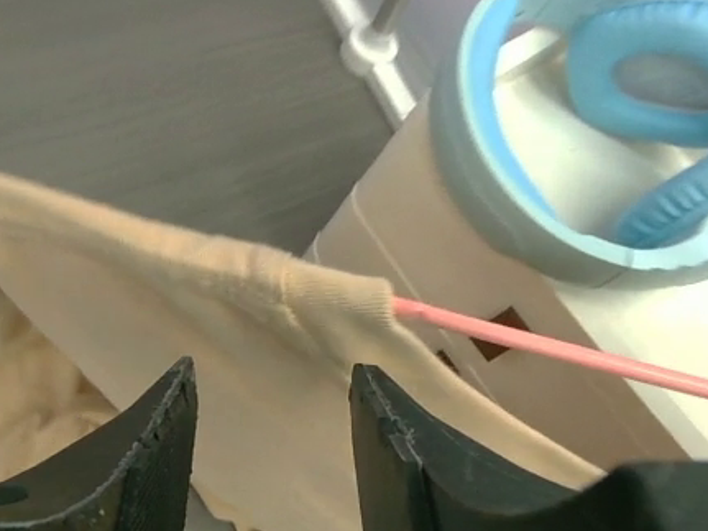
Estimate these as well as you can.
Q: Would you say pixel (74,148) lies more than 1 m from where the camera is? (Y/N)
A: N.
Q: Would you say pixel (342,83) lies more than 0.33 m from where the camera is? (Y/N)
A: Y.
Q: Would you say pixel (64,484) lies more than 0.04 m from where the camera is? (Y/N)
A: Y.
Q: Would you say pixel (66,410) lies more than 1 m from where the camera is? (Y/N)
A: N.
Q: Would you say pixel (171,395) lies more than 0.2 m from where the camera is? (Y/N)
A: N.
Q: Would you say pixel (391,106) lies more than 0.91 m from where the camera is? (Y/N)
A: N.
